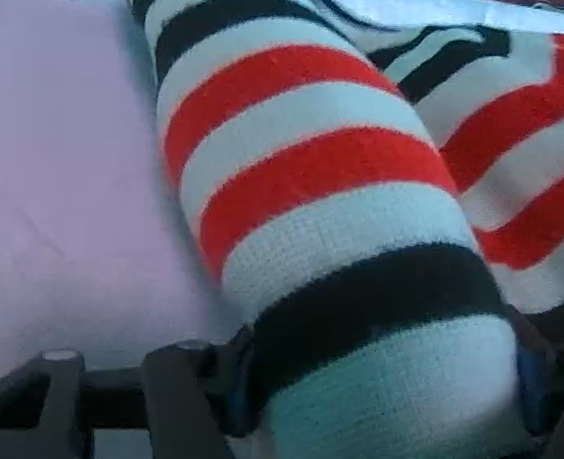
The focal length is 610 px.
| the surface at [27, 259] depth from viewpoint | 18.7 cm. |
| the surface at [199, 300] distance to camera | 19.7 cm. |
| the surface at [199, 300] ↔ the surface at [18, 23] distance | 15.9 cm. |
